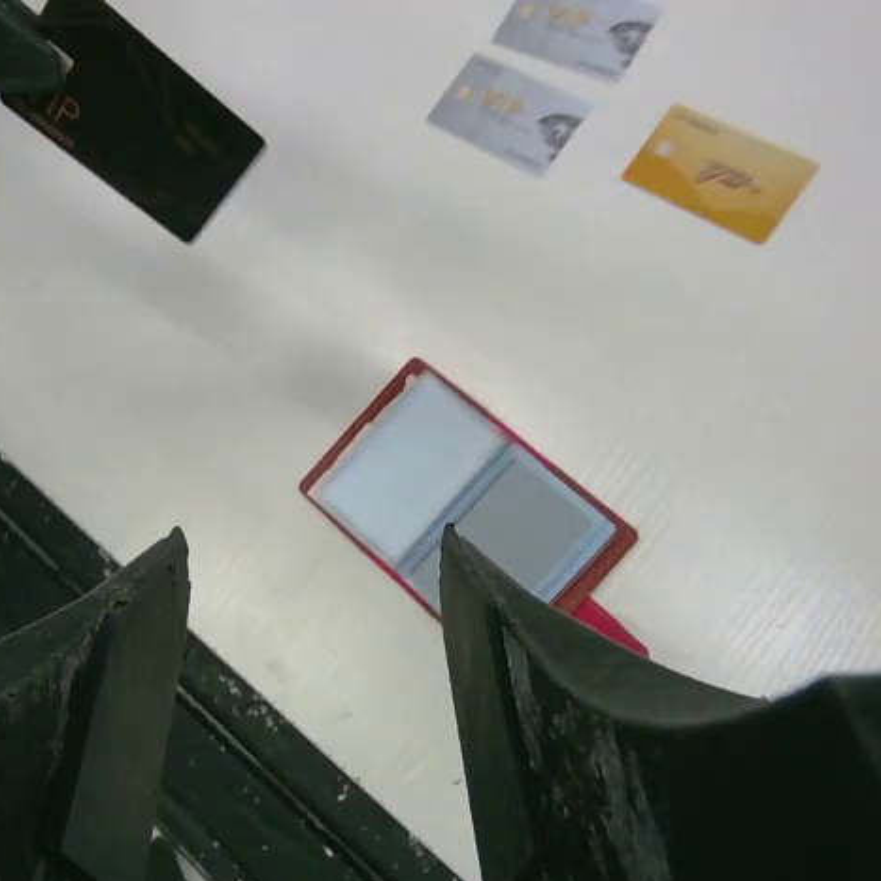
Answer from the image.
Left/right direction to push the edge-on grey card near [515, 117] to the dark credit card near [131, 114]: left.
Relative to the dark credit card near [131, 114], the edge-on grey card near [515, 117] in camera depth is farther.
